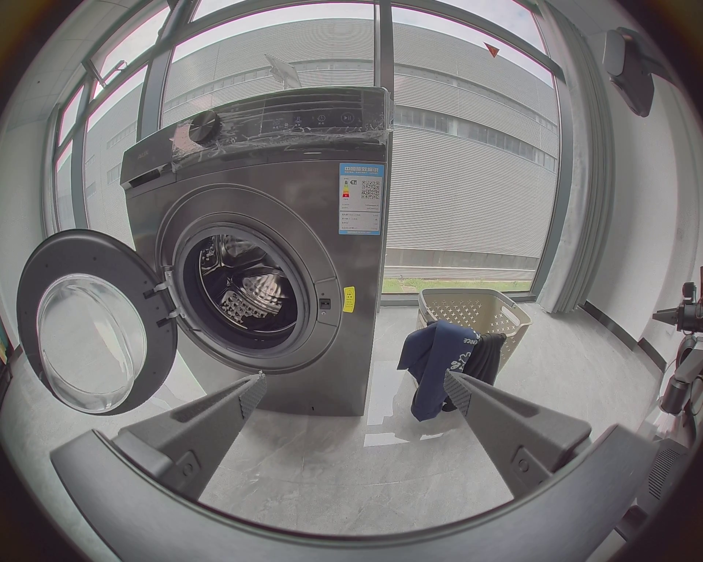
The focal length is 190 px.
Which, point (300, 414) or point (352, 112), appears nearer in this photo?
point (352, 112)

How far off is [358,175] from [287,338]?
0.355 metres

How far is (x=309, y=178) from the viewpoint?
0.264 m

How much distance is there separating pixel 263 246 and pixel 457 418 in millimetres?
798

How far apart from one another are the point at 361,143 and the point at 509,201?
134.8 centimetres

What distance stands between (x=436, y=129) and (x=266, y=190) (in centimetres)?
108.9

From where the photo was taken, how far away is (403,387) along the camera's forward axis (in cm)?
67.9

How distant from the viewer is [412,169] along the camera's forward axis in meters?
0.941

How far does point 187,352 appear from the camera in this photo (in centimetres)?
44.6

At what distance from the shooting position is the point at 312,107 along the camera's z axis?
0.215 meters

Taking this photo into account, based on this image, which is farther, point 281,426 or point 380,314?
point 380,314

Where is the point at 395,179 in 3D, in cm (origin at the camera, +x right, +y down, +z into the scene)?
(24.5, -55.9, 96.1)

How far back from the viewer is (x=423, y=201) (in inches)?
40.03

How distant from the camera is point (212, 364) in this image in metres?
0.459

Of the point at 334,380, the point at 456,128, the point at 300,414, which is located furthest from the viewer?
the point at 456,128

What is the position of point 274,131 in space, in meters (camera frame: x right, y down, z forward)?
(-0.113, -0.221, 0.223)

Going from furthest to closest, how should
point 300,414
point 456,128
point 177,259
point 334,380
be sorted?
point 456,128 → point 300,414 → point 334,380 → point 177,259

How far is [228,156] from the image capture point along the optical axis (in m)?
0.238

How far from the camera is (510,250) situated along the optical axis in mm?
1161

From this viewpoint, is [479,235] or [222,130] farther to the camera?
[479,235]

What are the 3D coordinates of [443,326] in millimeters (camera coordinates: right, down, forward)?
(244, 121, 465)

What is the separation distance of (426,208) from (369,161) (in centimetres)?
91.8

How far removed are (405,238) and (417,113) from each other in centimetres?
73.2
